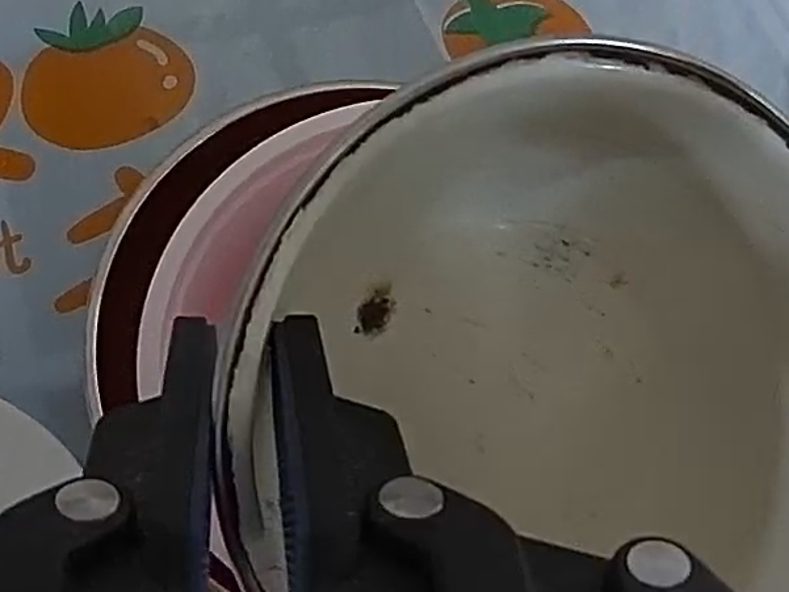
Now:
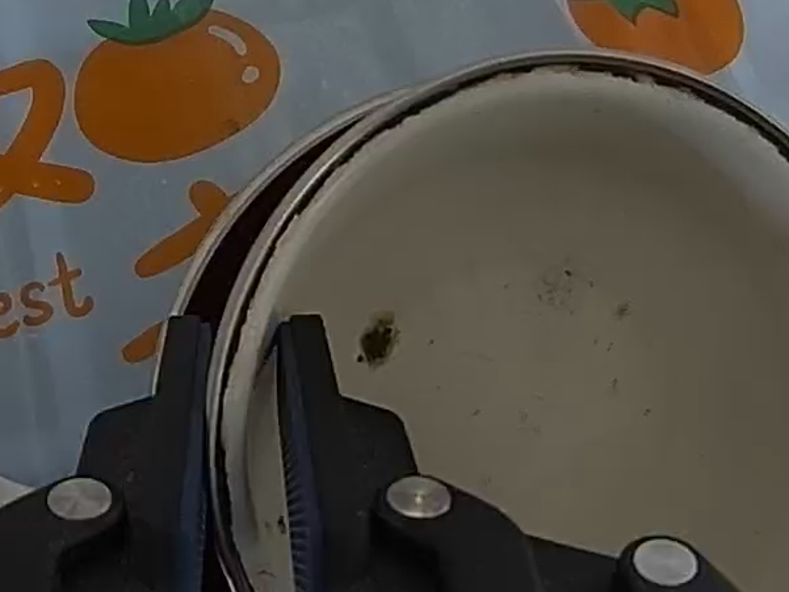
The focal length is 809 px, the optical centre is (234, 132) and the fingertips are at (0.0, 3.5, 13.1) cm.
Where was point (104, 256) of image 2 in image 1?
[41, 224]
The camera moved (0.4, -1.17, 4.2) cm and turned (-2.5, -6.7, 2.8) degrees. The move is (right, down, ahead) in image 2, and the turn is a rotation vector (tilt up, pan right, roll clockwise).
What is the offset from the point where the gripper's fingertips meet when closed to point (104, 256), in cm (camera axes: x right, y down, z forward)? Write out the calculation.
Same point in image 1: (41, 224)
Lens distortion: small
With the camera's turn undone = (41, 224) rotated by (2.5, 6.7, -2.8) degrees = (143, 194)
Disparity in y = 194 - 256 = -62 px
Pixels from centre = 194 - 132 = 62 px
Depth = (focal length * move down - pixels from centre * move ahead) / disparity = (809 * (-1.17) - 62 * 4.2) / (-62) = (-946.53 - 260.4) / (-62) = -1206.93 / (-62) = 19.5 cm
Right of the camera = (x - centre x) * depth / focal length = (104 - 234) * 19.5 / 809 = -3.1 cm
Down from the camera = (y - centre y) * depth / focal length = (256 - 132) * 19.5 / 809 = 3.0 cm
From the fingertips = (right, down, depth) - fingertips = (-3.1, 3.0, 19.5) - (0.0, 3.5, 13.1) = (-3.1, -0.5, 6.4) cm
If I closed now, would that point be between the fingertips? no
